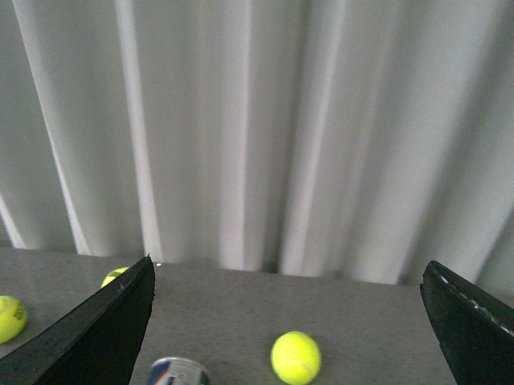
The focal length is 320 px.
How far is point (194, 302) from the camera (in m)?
0.568
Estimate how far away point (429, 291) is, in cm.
9.7
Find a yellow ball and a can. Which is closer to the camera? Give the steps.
Yellow ball: at (295, 352), depth: about 41.7 cm
Can: at (170, 370), depth: about 37.7 cm
Depths: 37.7 < 41.7
Closer to the camera: can
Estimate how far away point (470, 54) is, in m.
0.445
